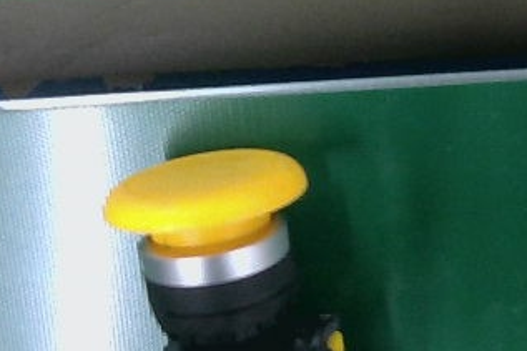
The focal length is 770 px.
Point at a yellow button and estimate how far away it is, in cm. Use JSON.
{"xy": [210, 200], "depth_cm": 14.5}
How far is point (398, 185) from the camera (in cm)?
16.8
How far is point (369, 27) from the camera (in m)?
0.229
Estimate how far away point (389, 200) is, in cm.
16.9
